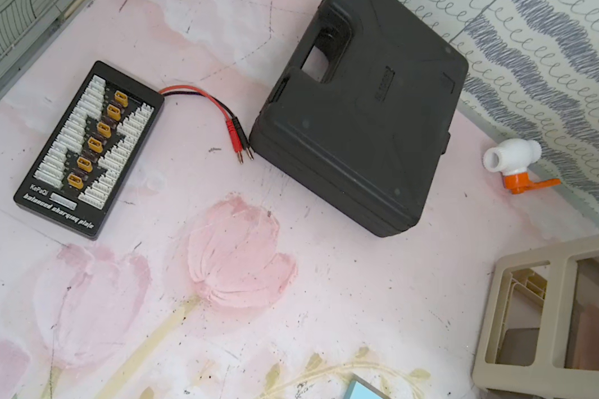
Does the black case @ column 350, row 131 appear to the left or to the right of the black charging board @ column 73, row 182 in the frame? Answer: Right
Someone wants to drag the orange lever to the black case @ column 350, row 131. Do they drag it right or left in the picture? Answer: Left
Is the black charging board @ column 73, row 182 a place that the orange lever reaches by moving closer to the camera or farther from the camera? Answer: Closer
